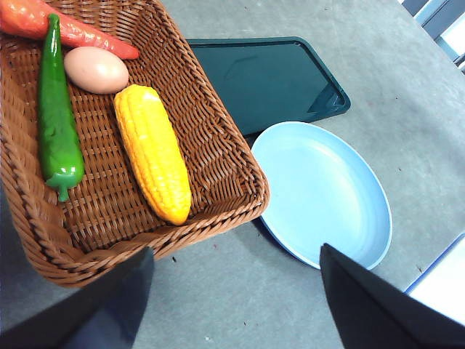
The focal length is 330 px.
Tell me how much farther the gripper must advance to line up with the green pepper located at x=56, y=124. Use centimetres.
Roughly 17.1 cm.
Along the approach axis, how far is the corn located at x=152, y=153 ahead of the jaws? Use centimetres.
16.8 cm in the pointing direction.
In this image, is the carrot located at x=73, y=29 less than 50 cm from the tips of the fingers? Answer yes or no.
yes
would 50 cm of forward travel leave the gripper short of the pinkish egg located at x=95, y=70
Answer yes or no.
no
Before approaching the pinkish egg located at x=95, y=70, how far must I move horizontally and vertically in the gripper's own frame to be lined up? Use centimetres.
Shift 13.6 cm to the left and 5.4 cm up.
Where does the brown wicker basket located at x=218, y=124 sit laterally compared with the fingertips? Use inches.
It comes to 0.8 in to the left.
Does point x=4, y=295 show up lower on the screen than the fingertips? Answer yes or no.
Yes.
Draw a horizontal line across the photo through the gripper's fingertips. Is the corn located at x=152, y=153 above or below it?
In the photo, the corn located at x=152, y=153 is above the gripper's fingertips.
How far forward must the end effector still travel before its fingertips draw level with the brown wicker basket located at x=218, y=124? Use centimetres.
22.7 cm or so.
